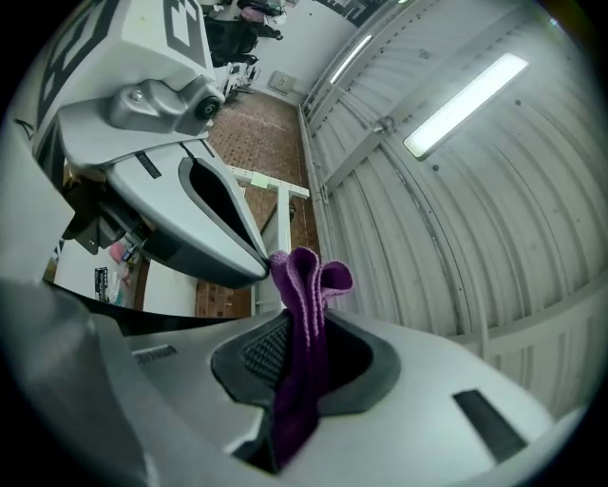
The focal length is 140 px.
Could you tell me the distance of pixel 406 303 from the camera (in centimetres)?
97.9

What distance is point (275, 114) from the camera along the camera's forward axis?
2.601 meters

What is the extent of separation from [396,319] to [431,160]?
1.366 metres

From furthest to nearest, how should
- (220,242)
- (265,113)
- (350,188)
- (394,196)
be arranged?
(265,113) > (350,188) > (394,196) > (220,242)

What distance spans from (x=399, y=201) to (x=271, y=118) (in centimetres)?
294.0

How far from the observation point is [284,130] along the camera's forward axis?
236.9 cm

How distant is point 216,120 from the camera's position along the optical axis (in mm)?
1597

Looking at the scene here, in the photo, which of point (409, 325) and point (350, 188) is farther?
point (350, 188)

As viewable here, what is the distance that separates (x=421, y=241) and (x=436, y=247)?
0.132 metres

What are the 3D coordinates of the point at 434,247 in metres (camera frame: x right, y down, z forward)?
(0.948, 0.052, 0.864)

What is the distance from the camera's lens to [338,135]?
211.7cm

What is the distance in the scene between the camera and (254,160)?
160.5 centimetres

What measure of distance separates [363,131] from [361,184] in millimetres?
825

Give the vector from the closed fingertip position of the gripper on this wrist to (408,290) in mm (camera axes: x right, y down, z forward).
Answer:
(821, 349, 883)

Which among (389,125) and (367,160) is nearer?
(389,125)

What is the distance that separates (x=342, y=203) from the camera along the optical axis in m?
1.856

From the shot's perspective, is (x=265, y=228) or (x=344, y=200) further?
(x=344, y=200)

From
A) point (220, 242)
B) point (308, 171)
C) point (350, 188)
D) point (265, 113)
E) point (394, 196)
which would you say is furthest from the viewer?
point (265, 113)

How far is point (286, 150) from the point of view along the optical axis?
6.746ft

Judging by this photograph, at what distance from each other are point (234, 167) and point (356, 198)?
1425mm

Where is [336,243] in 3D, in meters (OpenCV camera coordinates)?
(0.384, 0.028, 1.839)

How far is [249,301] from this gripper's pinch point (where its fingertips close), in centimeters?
102.5

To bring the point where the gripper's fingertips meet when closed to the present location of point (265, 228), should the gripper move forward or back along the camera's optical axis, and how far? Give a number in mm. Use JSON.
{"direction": "forward", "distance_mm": 848}

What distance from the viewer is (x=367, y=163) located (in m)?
1.535

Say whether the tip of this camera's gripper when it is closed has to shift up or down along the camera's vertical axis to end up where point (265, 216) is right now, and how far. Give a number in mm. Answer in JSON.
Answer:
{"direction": "up", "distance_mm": 289}

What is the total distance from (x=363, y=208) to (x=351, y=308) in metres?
1.115

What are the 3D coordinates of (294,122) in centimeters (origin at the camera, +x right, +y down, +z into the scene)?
(-29.0, -282.2, 284.8)
